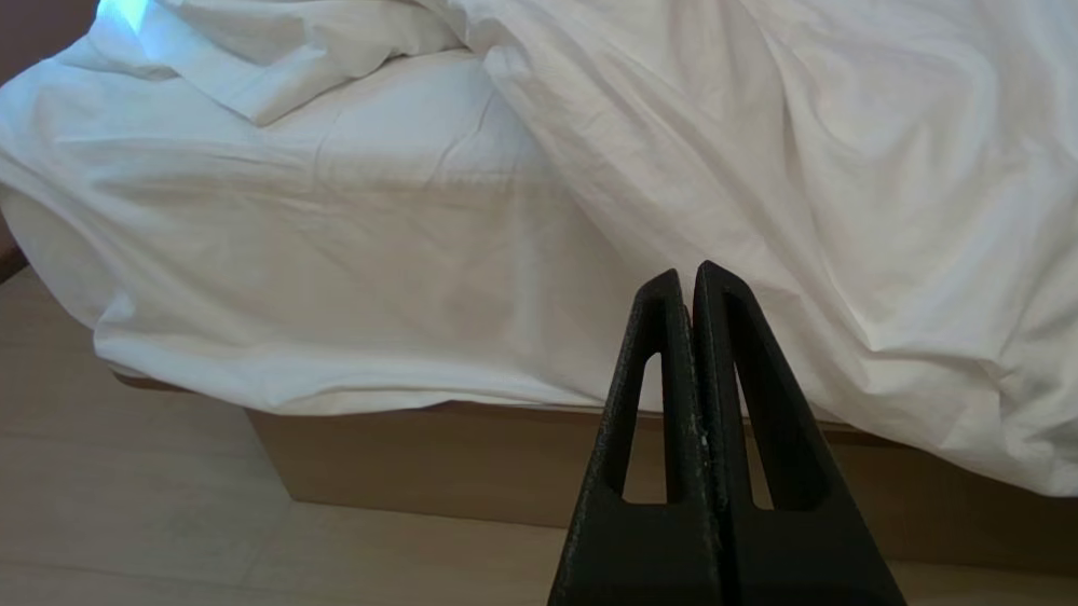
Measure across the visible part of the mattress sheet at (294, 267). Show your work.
Physical size ≈ 27.8 cm
Edge pixels: (294, 412), (295, 111)
Size in the image = √((295 − 294)² + (412 − 111)²) = 301 px
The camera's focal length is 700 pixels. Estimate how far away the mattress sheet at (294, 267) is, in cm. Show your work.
Depth = focal length × physical size ÷ size in the image = 700 × 27.8 ÷ 301 = 64.7 cm
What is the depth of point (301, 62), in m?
0.582
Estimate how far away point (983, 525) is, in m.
0.768
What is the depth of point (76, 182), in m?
0.623
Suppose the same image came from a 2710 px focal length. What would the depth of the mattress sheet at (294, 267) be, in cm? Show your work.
Depth = focal length × physical size ÷ size in the image = 2710 × 27.8 ÷ 301 = 250.3 cm
